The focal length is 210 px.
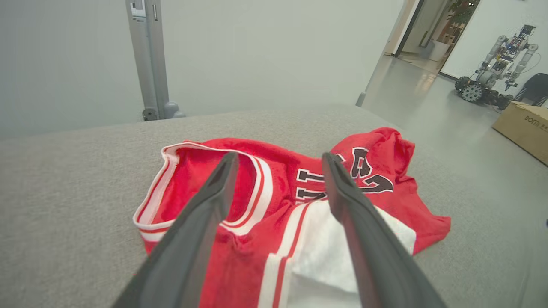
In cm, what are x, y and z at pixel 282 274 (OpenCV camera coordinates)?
(0.5, 7.5, 12.3)

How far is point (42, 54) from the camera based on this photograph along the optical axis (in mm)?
425

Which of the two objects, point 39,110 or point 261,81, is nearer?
point 39,110

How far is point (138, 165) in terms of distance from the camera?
255mm

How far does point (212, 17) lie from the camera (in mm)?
572

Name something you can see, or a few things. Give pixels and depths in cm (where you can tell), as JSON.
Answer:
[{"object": "jersey", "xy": [257, 256], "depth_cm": 13.4}, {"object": "white-trimmed armhole", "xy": [188, 188], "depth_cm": 22.2}, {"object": "cardboard box", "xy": [522, 128]}]

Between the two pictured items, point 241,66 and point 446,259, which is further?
point 241,66

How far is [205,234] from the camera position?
0.069 metres

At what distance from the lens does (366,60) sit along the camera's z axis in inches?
39.41

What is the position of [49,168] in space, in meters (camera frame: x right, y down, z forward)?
(-0.259, 0.024, 0.229)

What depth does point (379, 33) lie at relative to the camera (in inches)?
36.75

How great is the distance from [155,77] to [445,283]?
73.0 centimetres

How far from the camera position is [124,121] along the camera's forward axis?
601mm

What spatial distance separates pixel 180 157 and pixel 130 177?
0.204 feet

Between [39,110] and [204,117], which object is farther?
[39,110]

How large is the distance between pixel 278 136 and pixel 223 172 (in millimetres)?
283

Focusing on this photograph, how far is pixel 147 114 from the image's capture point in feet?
2.058

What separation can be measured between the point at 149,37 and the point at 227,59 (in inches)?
8.71
